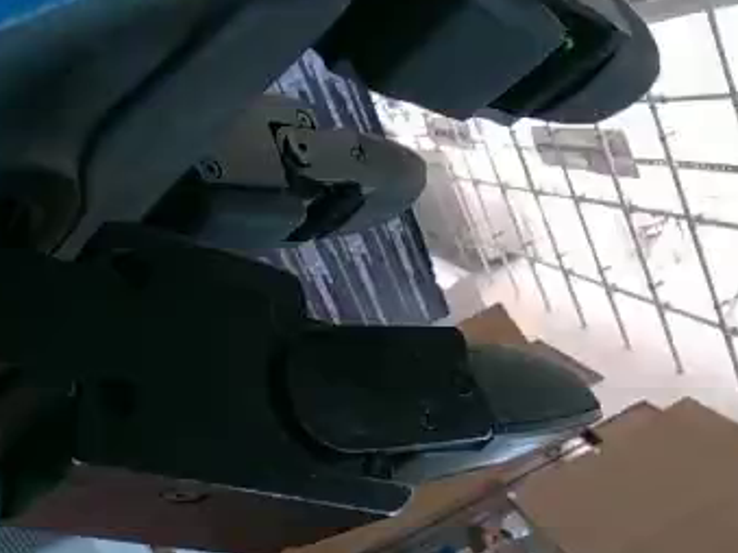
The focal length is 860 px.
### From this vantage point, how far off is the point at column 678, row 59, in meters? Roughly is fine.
About 3.5 m.

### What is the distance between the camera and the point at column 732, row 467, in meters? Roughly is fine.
About 3.0 m.

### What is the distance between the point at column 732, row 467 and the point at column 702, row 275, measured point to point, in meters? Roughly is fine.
About 1.1 m.

